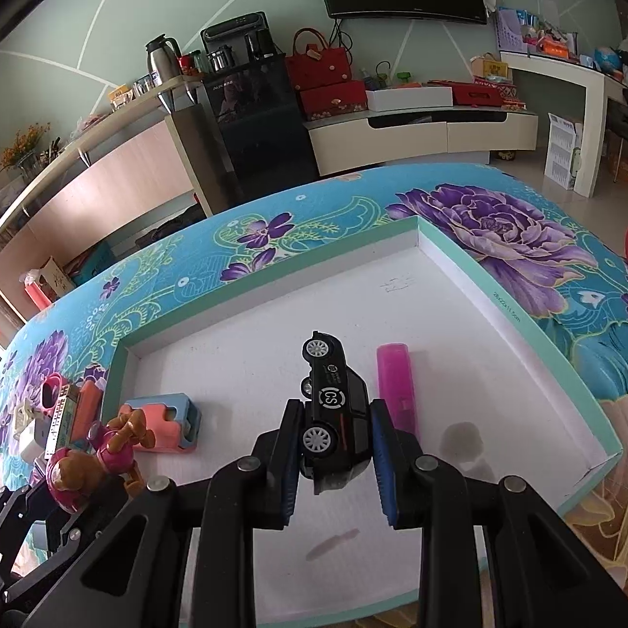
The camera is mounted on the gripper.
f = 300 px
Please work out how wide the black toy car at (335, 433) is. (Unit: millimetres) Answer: 25 mm wide.
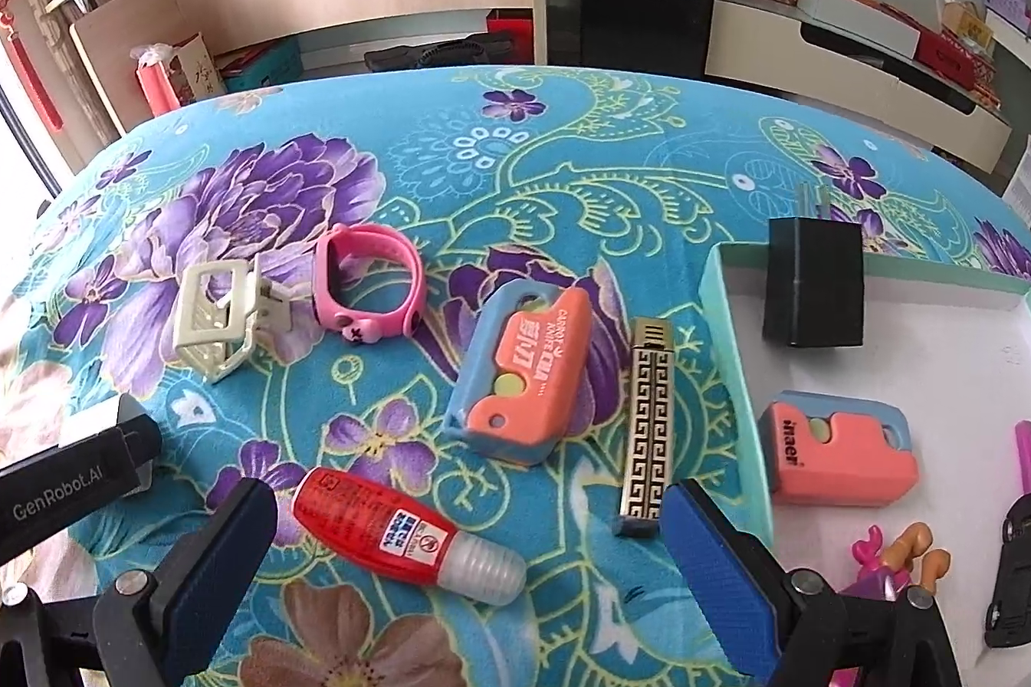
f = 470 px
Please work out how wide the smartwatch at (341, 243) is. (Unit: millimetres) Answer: 48 mm wide.
